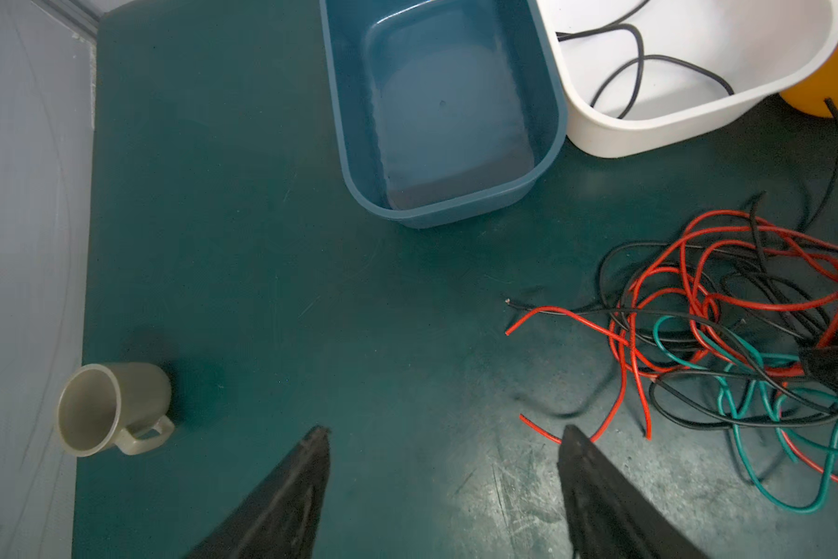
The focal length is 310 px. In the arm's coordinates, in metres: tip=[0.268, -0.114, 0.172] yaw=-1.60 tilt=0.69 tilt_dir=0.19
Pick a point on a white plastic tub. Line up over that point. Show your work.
White plastic tub: at (761, 43)
Where the gripper would land: (474, 380)
Offset right in the image: about 0.219 m
Offset up in the image: about 0.229 m
Image right, in the arm's axes = (cos(yaw), sin(yaw)) = (cos(-1.60), sin(-1.60)) = (-0.029, -1.000)
Image up, in the arm's axes = (-sin(yaw), cos(yaw)) = (1.000, -0.029)
Move = offset right * image right + offset up * image up = 0.219 * (-0.029, -1.000) + 0.229 * (1.000, -0.029) = (0.223, -0.226) m
Goal = tip + move = (0.268, -0.114) + (0.223, -0.226) = (0.491, -0.340) m
Distance to move = sqrt(0.223^2 + (-0.226)^2) = 0.317 m
Lined up already (within 0.02 m)? 0.317 >= 0.02, so no
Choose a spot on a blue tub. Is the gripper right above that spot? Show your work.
Blue tub: at (448, 101)
Where the gripper would land: (474, 380)
Offset right in the image: about -0.019 m
Offset up in the image: about 0.239 m
Image right, in the arm's axes = (cos(yaw), sin(yaw)) = (cos(-1.60), sin(-1.60)) = (-0.029, -1.000)
Image up, in the arm's axes = (-sin(yaw), cos(yaw)) = (1.000, -0.029)
Move = offset right * image right + offset up * image up = -0.019 * (-0.029, -1.000) + 0.239 * (1.000, -0.029) = (0.240, 0.012) m
Goal = tip + move = (0.268, -0.114) + (0.240, 0.012) = (0.508, -0.102) m
Distance to move = sqrt(0.240^2 + 0.012^2) = 0.240 m
Lined up (within 0.02 m)? 0.240 >= 0.02, so no
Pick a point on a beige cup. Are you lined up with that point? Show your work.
Beige cup: at (131, 414)
Where the gripper would land: (474, 380)
Offset right in the image: about -0.280 m
Offset up in the image: about -0.024 m
Image right, in the arm's axes = (cos(yaw), sin(yaw)) = (cos(-1.60), sin(-1.60)) = (-0.029, -1.000)
Image up, in the arm's axes = (-sin(yaw), cos(yaw)) = (1.000, -0.029)
Move = offset right * image right + offset up * image up = -0.280 * (-0.029, -1.000) + (-0.024) * (1.000, -0.029) = (-0.016, 0.281) m
Goal = tip + move = (0.268, -0.114) + (-0.016, 0.281) = (0.252, 0.167) m
Distance to move = sqrt((-0.016)^2 + 0.281^2) = 0.281 m
Lined up (within 0.02 m)? 0.281 >= 0.02, so no
